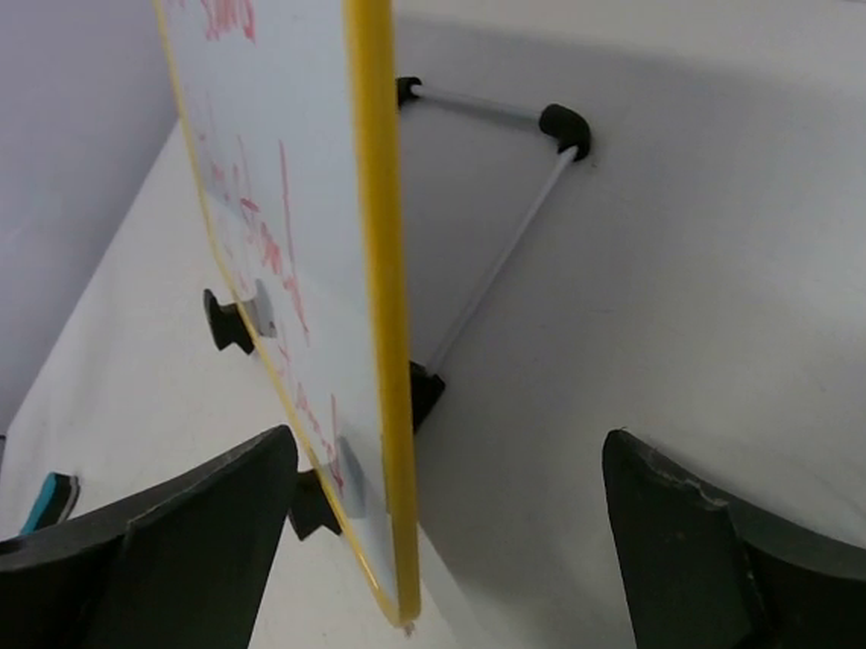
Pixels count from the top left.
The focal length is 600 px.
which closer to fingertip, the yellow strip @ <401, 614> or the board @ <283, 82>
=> yellow strip
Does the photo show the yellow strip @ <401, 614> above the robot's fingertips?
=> no
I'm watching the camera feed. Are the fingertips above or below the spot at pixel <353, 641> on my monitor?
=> above
